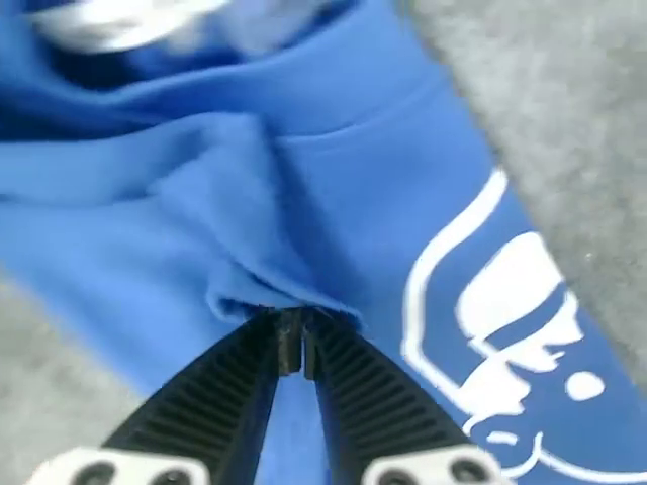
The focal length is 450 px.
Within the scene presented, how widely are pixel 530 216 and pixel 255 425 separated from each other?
96mm

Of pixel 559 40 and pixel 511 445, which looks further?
pixel 511 445

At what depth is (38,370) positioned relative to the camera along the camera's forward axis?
0.536 feet

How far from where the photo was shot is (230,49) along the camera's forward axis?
107 millimetres

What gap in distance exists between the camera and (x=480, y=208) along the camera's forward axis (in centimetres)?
12.6

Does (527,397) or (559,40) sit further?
(527,397)

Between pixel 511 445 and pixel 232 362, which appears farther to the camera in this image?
pixel 511 445

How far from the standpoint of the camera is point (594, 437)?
158mm

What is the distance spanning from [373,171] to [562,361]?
3.45 inches

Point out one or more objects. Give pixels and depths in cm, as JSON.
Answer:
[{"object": "blue shirt", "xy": [334, 193], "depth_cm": 12.2}]

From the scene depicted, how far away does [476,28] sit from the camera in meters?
0.114

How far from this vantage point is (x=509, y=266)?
0.131 meters

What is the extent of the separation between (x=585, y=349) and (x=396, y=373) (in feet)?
0.256

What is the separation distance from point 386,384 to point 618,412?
0.349 feet

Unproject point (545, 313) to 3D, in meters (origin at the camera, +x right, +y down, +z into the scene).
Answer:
(0.063, 0.021, 0.136)

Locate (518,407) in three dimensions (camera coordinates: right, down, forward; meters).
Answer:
(0.063, 0.056, 0.155)

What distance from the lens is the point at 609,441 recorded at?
0.159 meters

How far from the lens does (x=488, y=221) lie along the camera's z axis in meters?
0.127
